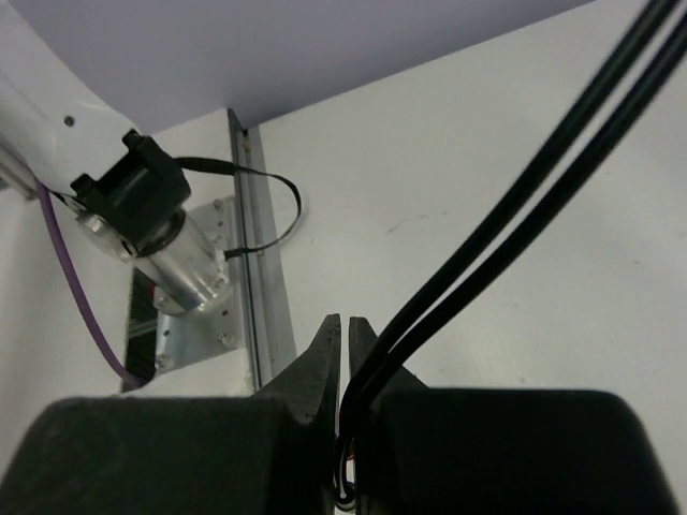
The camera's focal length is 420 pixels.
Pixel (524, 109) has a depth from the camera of 47 cm.
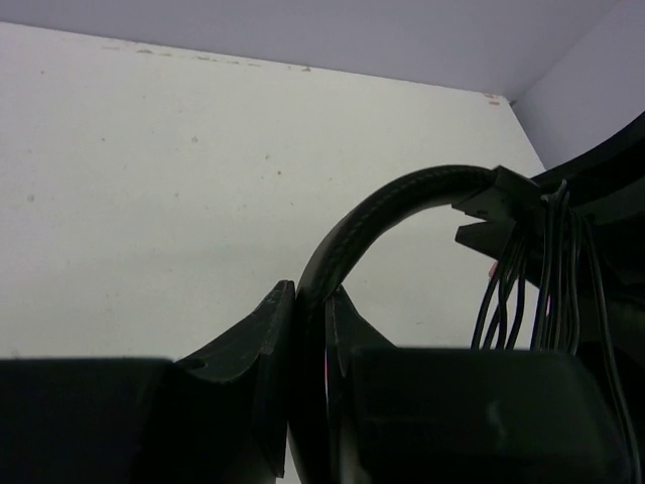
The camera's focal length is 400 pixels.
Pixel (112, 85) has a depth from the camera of 46 cm.
